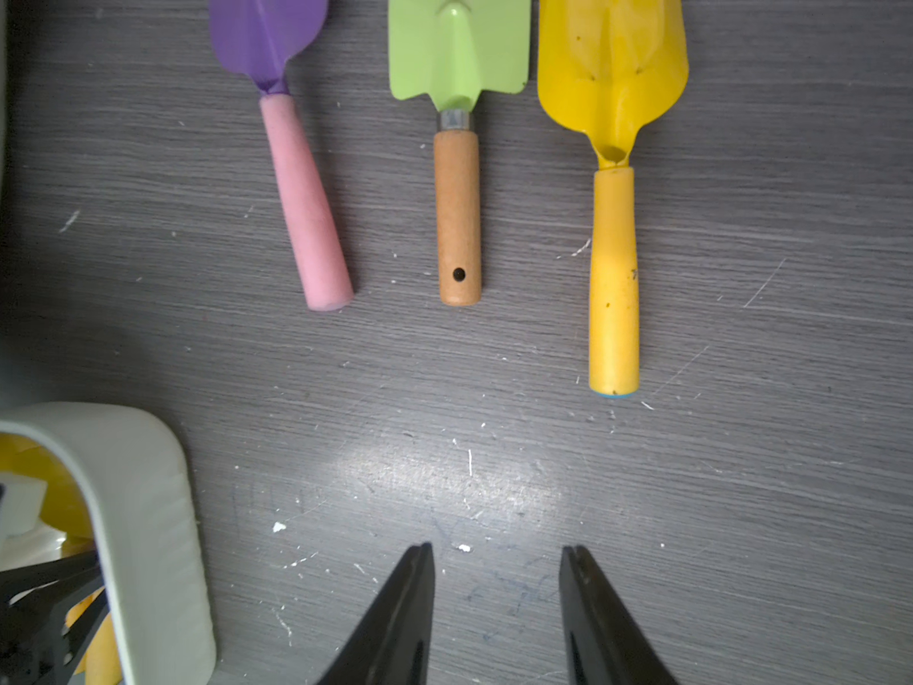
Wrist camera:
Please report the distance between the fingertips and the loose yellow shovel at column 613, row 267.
13 centimeters
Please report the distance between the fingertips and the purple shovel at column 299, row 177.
20 centimeters
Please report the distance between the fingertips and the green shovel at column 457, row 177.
16 centimeters
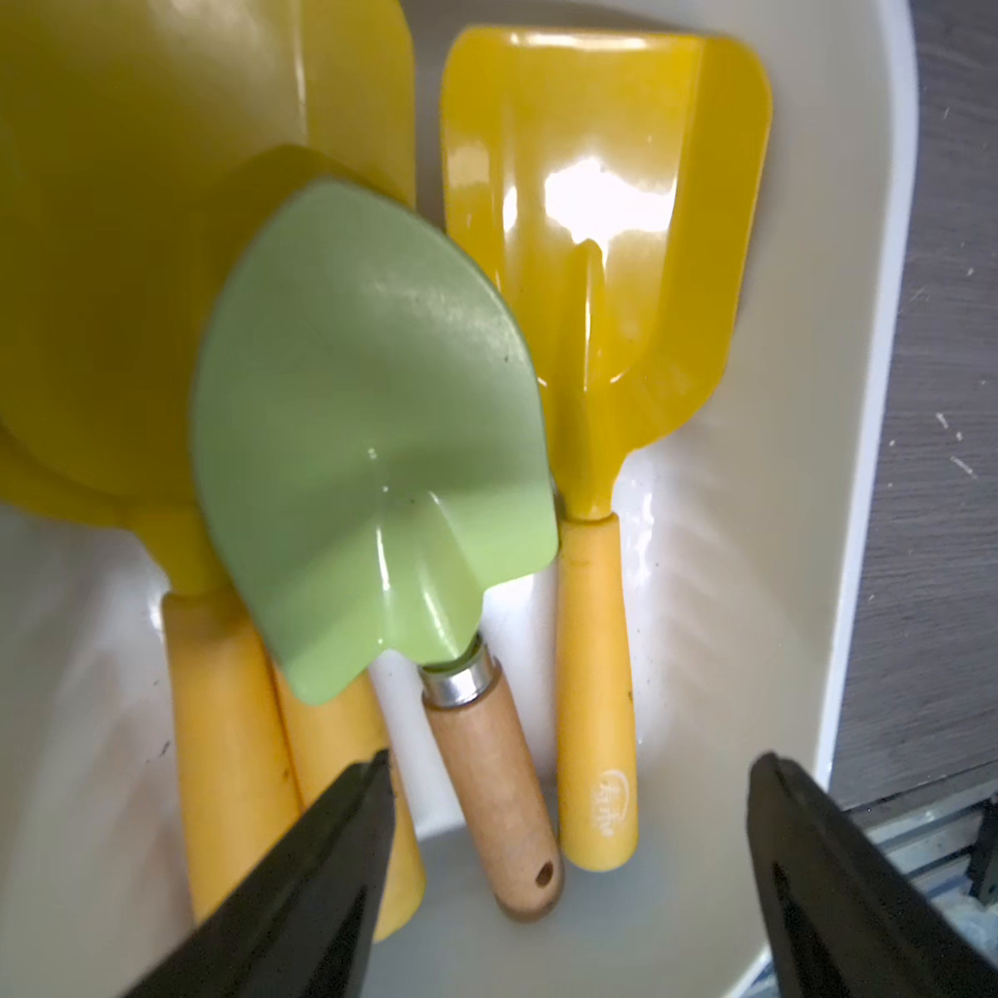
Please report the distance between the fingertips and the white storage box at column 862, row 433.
9 centimeters
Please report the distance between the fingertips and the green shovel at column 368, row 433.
7 centimeters
